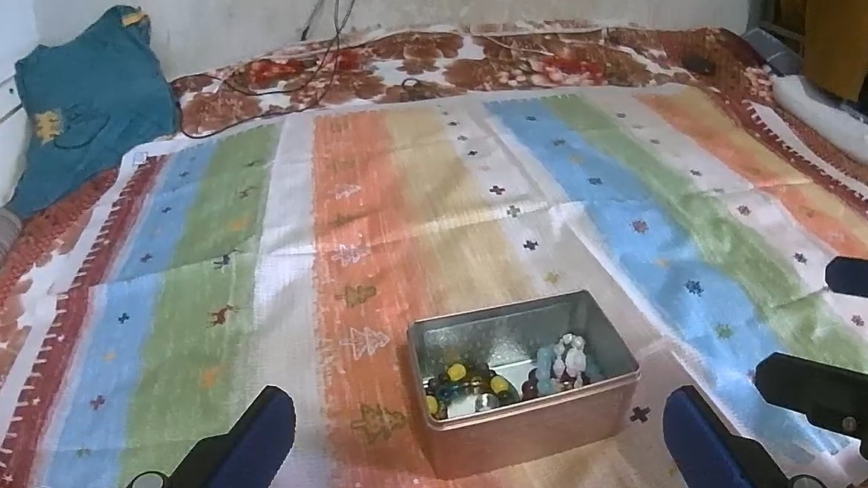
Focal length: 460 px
Query: In the real world, how wide is the open metal tin? [m]
Result: 0.157 metres
Query: From the camera, how far is the open metal tin? [m]
Result: 0.280 metres
Query: In this picture, how far from the camera is the striped cloth? [m]
Result: 0.523 metres
